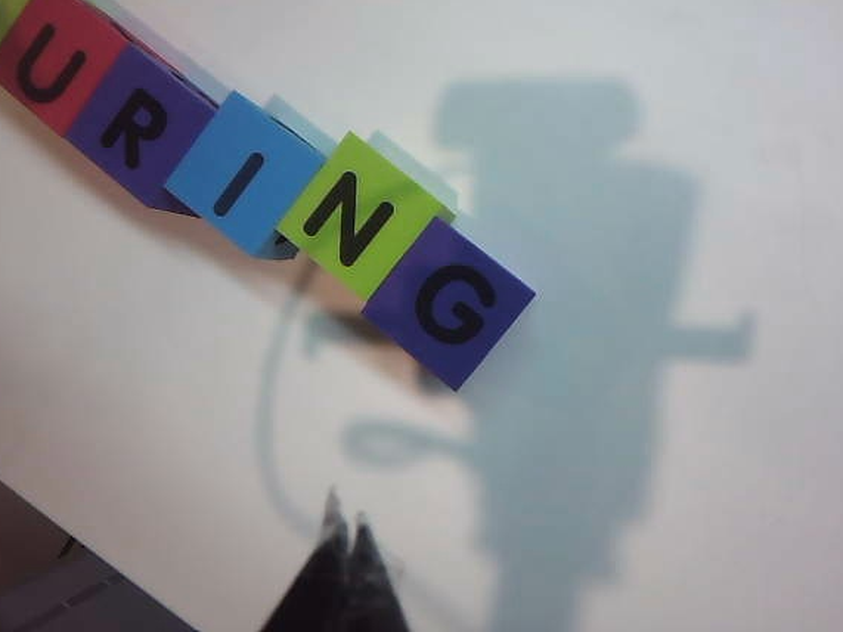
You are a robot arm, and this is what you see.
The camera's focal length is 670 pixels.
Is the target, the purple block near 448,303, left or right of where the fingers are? Right
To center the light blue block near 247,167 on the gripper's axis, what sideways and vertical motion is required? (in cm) 6.3 centimetres left, 2.5 centimetres down
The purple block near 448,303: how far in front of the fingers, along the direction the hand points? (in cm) Around 15.6 centimetres
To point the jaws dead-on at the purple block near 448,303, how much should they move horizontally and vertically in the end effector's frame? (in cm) 2.0 centimetres right, 6.5 centimetres down
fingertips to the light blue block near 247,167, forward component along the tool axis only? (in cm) Around 19.6 centimetres
